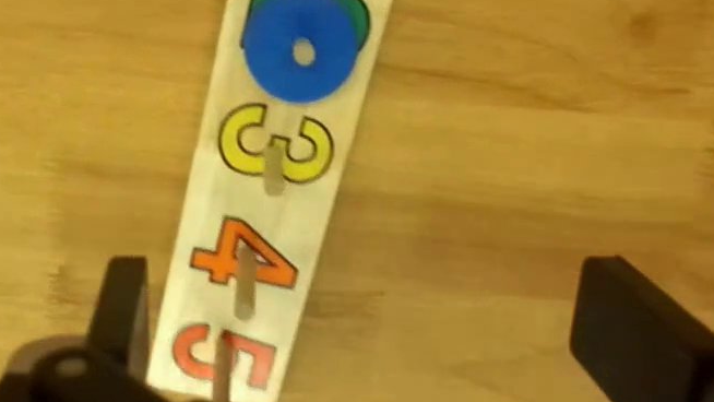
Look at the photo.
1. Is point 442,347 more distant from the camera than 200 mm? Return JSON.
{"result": true}
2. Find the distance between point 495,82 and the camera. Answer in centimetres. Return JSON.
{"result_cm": 29.6}
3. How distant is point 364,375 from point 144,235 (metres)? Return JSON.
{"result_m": 0.108}
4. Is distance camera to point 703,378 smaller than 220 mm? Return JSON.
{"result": true}
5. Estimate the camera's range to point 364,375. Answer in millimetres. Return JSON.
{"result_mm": 337}
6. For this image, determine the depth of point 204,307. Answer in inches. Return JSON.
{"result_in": 12.3}
